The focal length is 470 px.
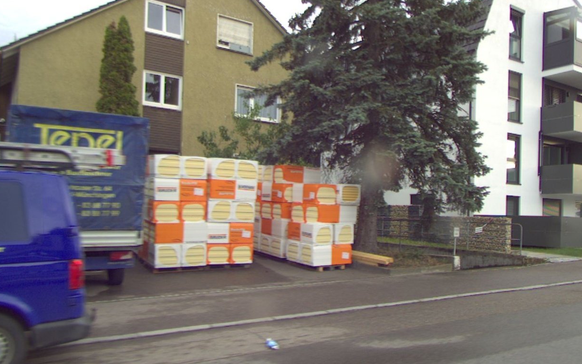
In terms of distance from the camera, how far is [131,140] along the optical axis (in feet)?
26.1

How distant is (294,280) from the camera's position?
9.38 meters

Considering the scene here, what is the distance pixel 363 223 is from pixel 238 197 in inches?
149

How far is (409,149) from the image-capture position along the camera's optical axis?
10.7 meters

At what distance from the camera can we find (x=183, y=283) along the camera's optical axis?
885 centimetres

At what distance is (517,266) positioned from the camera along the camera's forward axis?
497 inches

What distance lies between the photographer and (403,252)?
41.3ft

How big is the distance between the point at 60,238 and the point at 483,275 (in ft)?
30.9

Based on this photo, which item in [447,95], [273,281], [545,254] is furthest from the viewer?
[545,254]

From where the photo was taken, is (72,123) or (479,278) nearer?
(72,123)

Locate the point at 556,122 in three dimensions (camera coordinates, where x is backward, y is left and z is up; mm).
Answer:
(-23039, -12657, 2715)

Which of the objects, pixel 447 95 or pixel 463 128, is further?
pixel 447 95

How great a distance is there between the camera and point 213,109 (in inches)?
748

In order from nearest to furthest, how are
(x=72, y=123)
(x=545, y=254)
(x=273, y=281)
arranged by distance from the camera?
(x=72, y=123) → (x=273, y=281) → (x=545, y=254)

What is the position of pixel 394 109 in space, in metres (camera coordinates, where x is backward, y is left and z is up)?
(-11.17, -2.41, 1.62)

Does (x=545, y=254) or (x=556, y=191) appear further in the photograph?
(x=556, y=191)

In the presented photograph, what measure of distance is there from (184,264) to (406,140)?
19.0 ft

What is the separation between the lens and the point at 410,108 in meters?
11.4

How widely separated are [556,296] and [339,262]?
4855mm

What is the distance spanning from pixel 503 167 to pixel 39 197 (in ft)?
70.5

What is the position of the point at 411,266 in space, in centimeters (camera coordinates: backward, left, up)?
(-1162, -297, -201)

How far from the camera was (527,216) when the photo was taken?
1863cm

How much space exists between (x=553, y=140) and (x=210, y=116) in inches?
696
